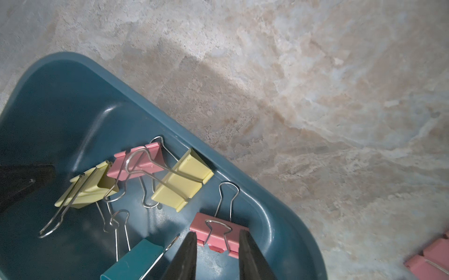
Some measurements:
[request] Which way must the dark teal plastic tub near x=74, y=117 move to reach the yellow clip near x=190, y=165, left or right?
(A) left (B) right
[reply] B
[request] Should the gripper move up or down in the image if it needs to get closer to the yellow clip?
(A) down (B) up
[reply] B
[request] To be placed on the yellow clip, does the dark teal plastic tub near x=74, y=117 have to go down or up in the frame?
(A) down (B) up
[reply] A
